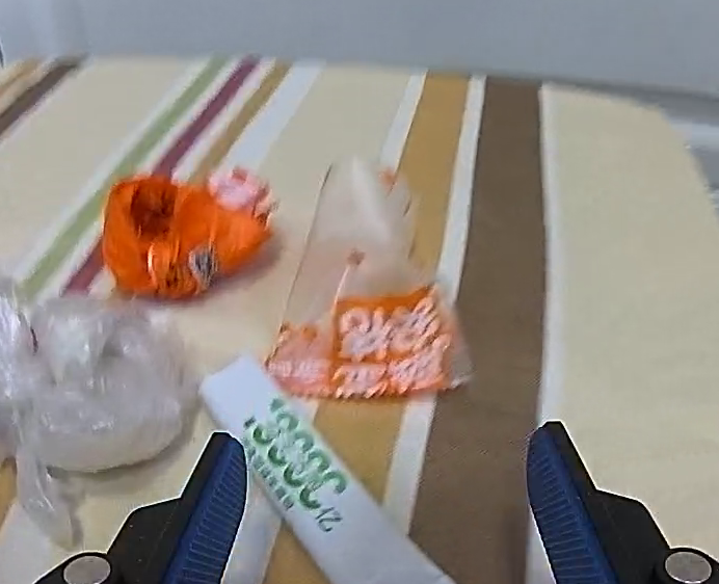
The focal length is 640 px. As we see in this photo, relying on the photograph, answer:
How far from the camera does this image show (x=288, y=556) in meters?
0.15

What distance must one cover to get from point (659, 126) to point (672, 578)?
277 millimetres

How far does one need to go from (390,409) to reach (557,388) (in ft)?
0.16

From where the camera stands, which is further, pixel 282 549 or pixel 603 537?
pixel 282 549

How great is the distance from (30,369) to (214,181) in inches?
3.62

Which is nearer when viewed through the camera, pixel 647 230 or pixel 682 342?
pixel 682 342

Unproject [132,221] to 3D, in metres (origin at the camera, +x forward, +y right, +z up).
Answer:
(0.197, -0.074, 0.023)

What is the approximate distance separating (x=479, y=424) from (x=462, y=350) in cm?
2.2

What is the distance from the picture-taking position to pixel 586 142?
27.9 cm

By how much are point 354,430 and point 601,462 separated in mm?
68

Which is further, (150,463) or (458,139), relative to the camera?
(458,139)

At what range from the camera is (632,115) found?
0.982ft

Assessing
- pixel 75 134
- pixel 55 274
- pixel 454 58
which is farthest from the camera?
pixel 454 58

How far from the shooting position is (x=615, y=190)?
0.826 ft

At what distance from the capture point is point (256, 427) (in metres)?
0.16

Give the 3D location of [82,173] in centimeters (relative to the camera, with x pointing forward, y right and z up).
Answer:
(27.9, -13.1, 5.6)

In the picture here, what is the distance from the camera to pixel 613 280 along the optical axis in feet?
0.70

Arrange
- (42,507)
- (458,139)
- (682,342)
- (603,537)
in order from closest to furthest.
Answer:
(603,537) < (42,507) < (682,342) < (458,139)

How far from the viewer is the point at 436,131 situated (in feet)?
0.95

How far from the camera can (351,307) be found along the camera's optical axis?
18.2 cm

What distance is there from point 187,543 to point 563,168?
0.745 ft

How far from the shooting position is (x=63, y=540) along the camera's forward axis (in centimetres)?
14.7

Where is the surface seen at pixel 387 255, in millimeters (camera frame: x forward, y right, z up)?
(181, 8, 10)
